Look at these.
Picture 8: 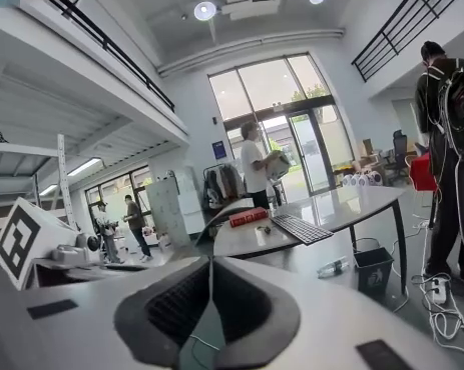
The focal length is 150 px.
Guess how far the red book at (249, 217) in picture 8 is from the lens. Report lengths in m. 1.04
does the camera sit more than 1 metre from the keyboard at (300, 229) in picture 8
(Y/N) N.
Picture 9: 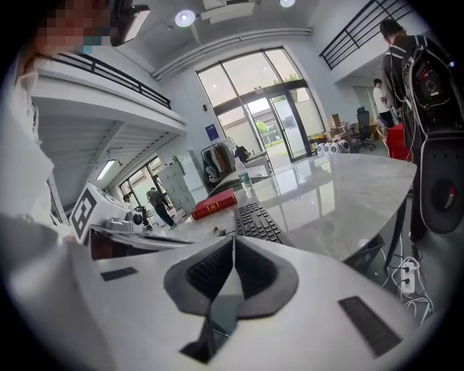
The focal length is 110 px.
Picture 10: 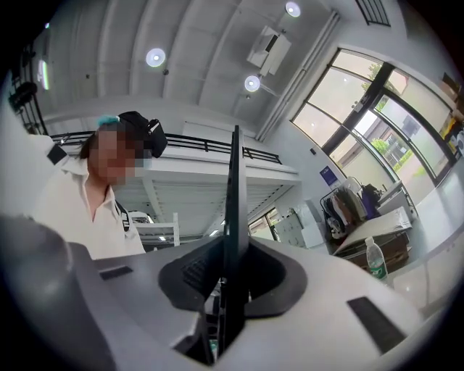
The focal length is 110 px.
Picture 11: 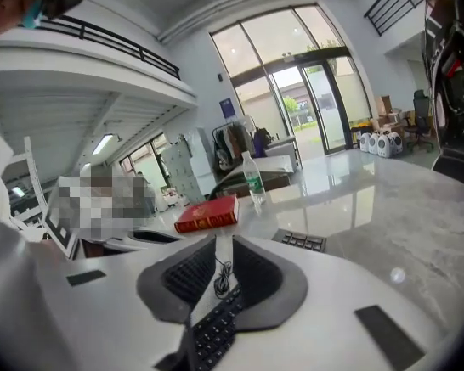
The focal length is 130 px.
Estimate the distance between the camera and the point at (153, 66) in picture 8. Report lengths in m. 3.18
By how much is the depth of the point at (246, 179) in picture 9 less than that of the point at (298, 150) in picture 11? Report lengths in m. 2.24
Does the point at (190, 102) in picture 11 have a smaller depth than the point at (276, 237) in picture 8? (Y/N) N.
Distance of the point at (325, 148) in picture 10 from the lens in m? 2.54
